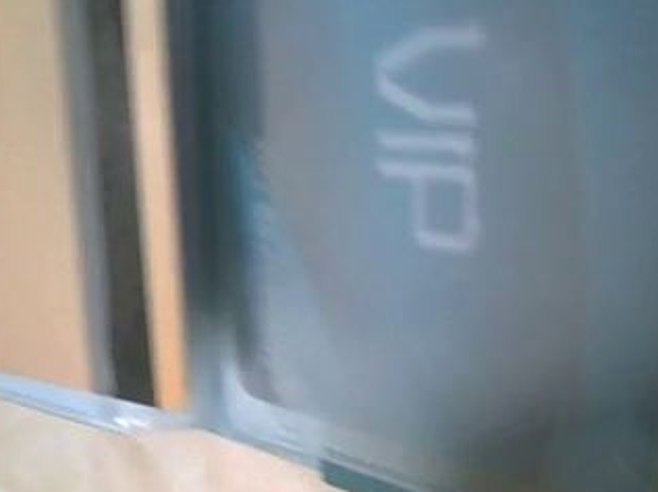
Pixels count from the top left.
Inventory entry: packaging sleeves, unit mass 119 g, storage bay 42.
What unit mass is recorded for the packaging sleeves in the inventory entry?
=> The recorded unit mass is 119 g.
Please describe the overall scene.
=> A large blue-grey surface bearing pale, sideways lettering fills much of the view. To its left are upright tan, dark and orange-toned bands, and a beige area lies along the bottom beyond a pale, shiny edge.
what is distance of the spot @ (436, 167) to the camera
A rough figure will do.
=> 79 millimeters
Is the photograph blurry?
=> Yes, it is blurry.
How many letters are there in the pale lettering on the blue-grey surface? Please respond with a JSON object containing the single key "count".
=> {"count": 3}
How much distance separates the camera from pixel (293, 152)? A rough figure will do.
=> 90 millimeters
